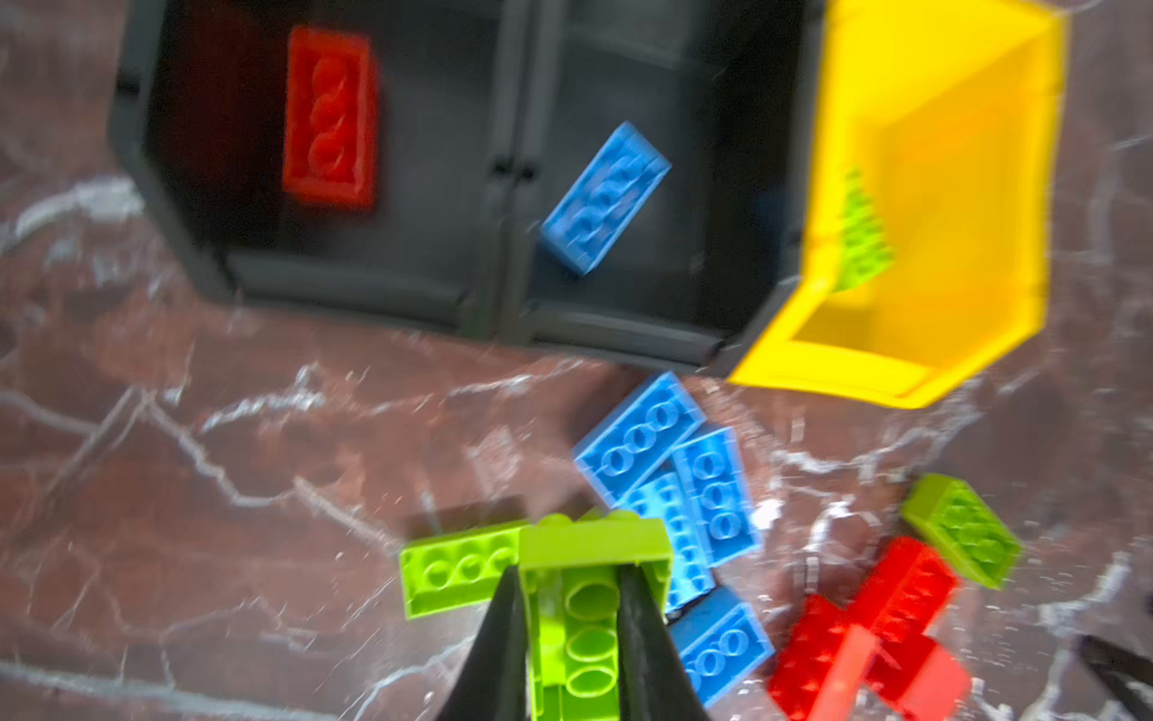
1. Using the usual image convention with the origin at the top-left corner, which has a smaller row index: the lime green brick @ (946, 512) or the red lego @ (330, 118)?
the red lego
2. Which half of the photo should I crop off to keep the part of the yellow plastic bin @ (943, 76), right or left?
left
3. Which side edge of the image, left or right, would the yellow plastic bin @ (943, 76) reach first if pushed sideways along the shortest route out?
right
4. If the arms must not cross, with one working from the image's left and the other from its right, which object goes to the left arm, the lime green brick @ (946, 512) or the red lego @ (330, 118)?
the red lego
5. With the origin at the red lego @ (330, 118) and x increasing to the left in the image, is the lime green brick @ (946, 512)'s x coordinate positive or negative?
negative
